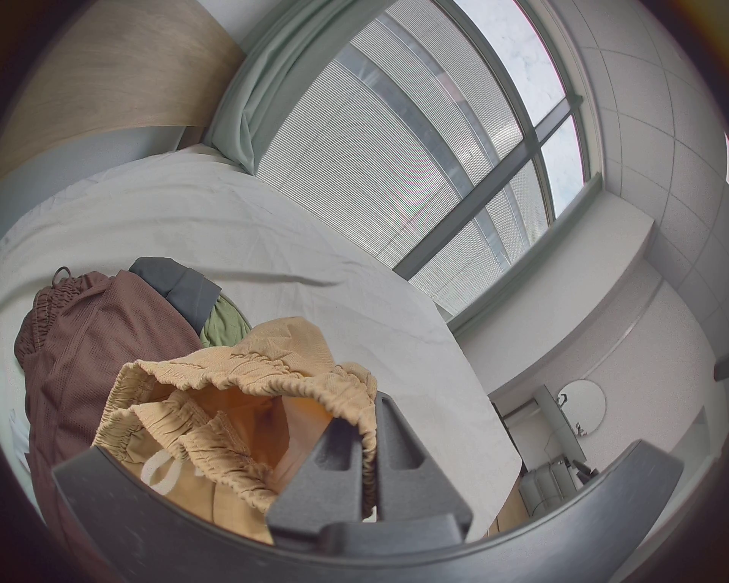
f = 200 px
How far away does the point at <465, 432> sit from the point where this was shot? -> Around 56 centimetres.
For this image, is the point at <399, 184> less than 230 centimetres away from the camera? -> Yes.
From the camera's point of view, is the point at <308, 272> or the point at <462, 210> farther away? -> The point at <462, 210>.
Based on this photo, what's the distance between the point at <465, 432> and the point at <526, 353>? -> Around 156 centimetres.
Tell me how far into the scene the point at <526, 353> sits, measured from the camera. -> Around 153 centimetres.
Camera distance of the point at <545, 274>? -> Around 161 centimetres.
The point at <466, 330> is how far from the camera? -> Around 202 centimetres.
